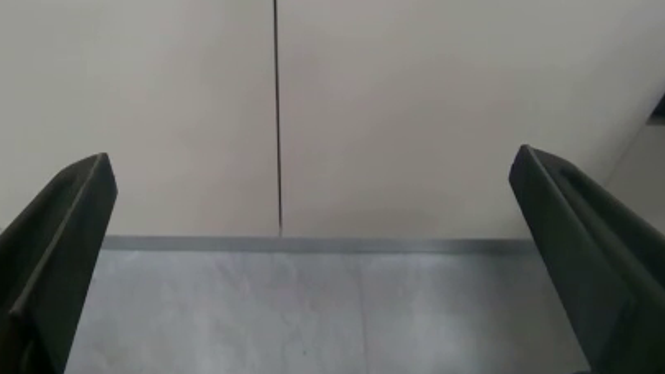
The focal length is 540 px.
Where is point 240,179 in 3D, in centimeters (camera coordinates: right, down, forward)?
(-11.0, -0.9, 63.1)

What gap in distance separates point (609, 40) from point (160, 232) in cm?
54.6

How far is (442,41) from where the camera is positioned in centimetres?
51.4

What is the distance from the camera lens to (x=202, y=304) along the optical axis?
2.423 ft

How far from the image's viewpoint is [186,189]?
0.634m

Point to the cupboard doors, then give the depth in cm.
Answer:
[278,54], 50.9 cm

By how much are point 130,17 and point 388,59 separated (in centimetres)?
24.1

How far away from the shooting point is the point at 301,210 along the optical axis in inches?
26.89

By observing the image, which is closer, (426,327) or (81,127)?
(81,127)

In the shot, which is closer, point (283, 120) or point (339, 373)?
point (283, 120)

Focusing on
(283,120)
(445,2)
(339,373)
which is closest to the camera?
(445,2)

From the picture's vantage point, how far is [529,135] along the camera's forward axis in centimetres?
61.9

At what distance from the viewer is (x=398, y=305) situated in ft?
2.543

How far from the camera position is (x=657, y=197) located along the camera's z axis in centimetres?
71.3

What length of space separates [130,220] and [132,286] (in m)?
0.126

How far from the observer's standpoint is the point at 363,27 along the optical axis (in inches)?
19.48

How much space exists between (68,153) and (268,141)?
0.224 m

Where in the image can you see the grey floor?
(294, 333)

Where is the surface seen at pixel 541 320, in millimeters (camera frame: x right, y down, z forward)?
(288, 187, 783)
